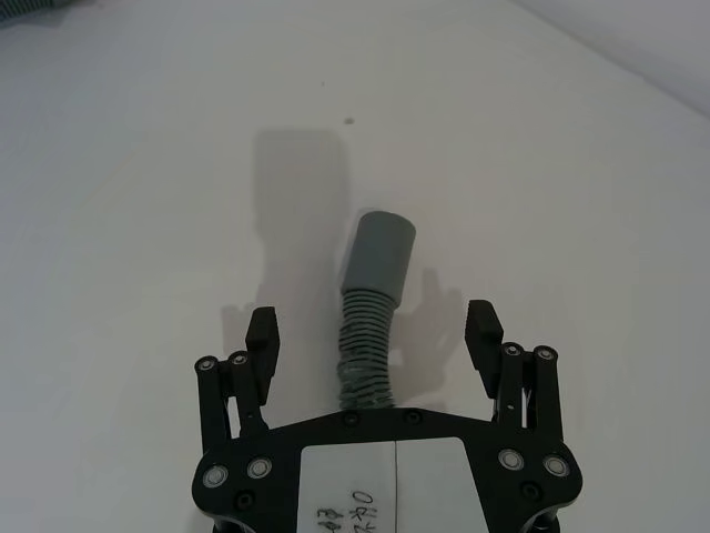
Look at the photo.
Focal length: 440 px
Relative to the camera, the point at (27, 418) sits at a depth of 190 mm.
The camera's distance to the point at (462, 148) comes out to 258 mm.
The actual distance between the point at (582, 133) and the point at (663, 424) is close to 172 mm.
The point at (288, 516) appears at a camera distance of 94 mm.
For the point at (582, 133) versus the point at (663, 424), the deeper object is the point at (582, 133).
The photo places the point at (143, 176) at a depth of 228 mm.
Looking through the camera, the point at (303, 508) is about 96 mm away.
